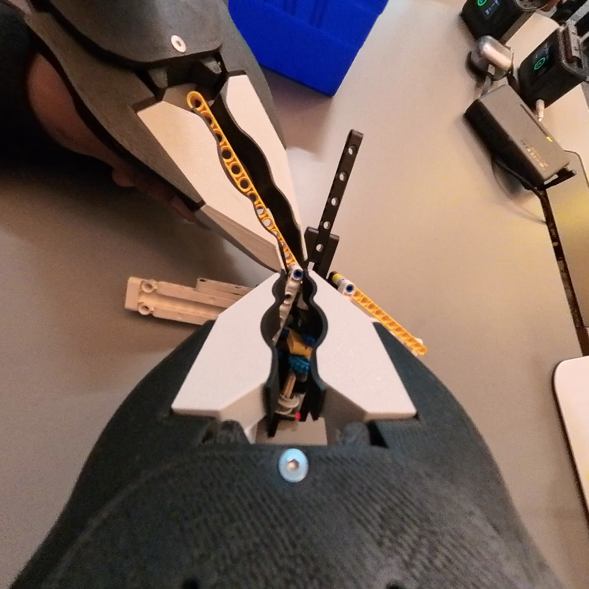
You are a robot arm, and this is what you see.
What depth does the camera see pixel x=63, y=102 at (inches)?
4.8 in.
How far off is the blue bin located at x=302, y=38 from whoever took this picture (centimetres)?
21.6 cm.
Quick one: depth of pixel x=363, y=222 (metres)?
0.246 m.
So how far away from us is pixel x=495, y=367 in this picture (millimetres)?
254 mm.
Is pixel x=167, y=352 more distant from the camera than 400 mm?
No.
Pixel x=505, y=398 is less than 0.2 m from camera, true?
No.
